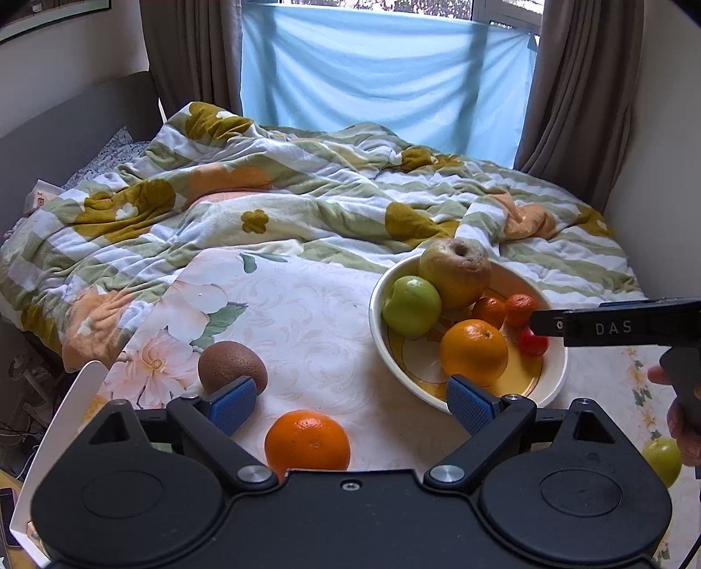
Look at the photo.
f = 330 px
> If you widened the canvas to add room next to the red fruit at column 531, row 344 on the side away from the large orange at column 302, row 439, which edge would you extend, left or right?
right
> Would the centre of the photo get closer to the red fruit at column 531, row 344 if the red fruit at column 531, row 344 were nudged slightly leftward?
yes
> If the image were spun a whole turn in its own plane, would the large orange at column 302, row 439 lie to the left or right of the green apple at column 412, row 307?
left
